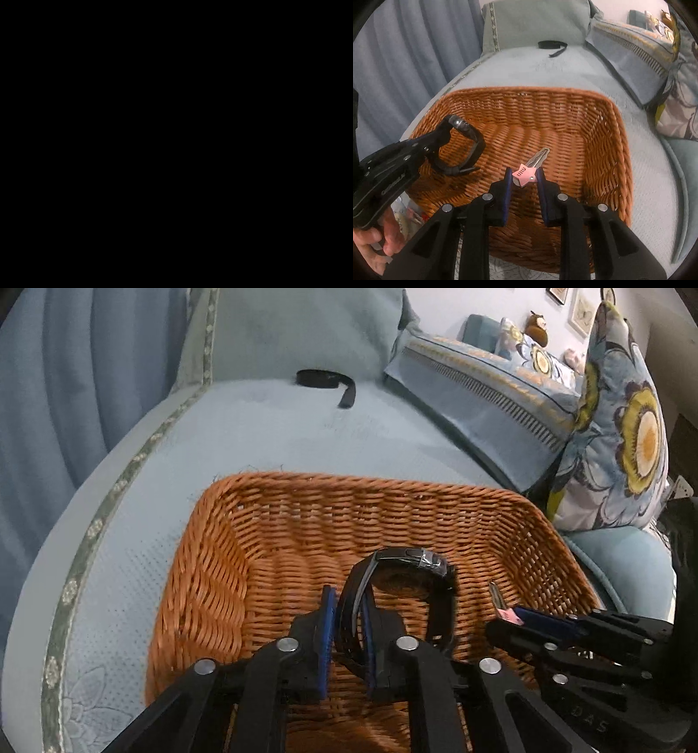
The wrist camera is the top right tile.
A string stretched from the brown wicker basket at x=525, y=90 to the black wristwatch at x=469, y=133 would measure 10cm.
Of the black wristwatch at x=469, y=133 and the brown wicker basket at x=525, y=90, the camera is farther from the brown wicker basket.
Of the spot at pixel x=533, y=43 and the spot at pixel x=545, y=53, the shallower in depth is the spot at pixel x=545, y=53.
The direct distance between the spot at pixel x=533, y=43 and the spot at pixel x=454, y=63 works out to 52cm.
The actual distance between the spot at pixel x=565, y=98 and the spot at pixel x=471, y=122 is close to 17cm.
